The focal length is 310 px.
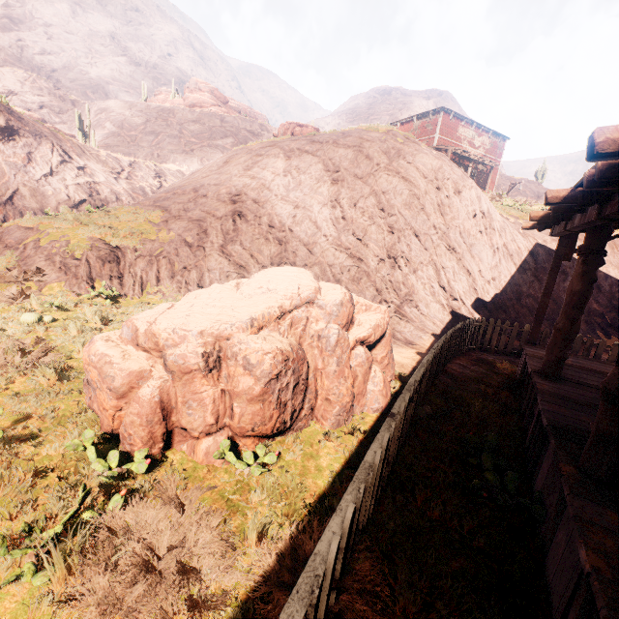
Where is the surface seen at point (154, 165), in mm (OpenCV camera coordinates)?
(-18934, -17518, 37750)

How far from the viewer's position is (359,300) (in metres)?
6.18

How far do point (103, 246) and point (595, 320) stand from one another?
18.9 metres

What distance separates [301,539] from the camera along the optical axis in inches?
103

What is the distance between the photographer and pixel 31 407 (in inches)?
168

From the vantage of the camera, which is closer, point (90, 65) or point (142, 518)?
point (142, 518)

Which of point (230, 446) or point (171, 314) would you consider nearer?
point (230, 446)

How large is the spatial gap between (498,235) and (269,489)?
1342 cm

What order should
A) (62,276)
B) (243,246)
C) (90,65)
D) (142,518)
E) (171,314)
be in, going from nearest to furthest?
(142,518) < (171,314) < (62,276) < (243,246) < (90,65)

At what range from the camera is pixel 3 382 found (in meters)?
4.69

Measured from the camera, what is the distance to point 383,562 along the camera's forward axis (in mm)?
2643

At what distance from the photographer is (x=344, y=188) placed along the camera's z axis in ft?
43.2

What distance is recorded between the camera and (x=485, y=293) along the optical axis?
1164 centimetres

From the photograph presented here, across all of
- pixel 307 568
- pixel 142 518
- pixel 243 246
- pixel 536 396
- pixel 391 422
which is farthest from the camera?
pixel 243 246

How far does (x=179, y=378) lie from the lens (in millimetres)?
3564

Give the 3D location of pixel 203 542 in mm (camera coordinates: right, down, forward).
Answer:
(-861, 1892, 2518)

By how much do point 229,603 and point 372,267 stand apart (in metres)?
10.1

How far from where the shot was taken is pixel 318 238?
1191cm

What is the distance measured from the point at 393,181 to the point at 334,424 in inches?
447

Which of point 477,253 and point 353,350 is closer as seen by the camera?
point 353,350

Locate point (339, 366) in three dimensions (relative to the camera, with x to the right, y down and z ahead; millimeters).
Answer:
(454, 843, 4613)

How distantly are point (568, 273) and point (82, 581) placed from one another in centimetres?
1711

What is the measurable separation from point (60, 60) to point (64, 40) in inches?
226
